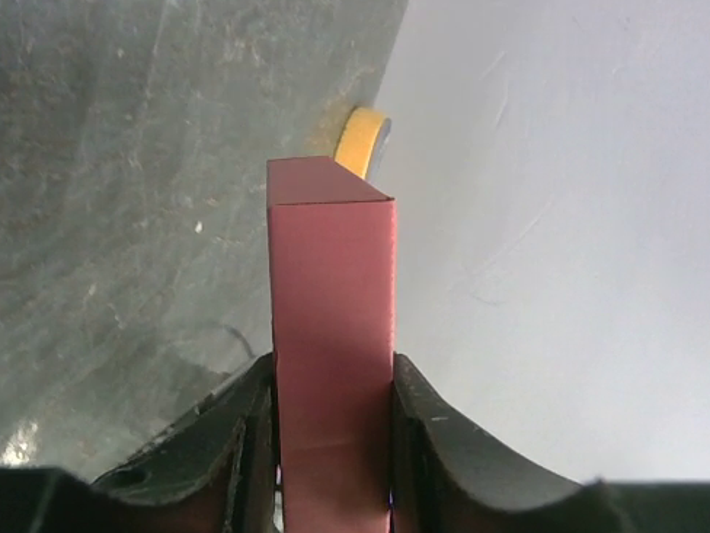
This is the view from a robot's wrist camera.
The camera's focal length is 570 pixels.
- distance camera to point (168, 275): 31.0 cm
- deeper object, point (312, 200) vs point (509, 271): point (509, 271)
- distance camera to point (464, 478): 7.2 cm
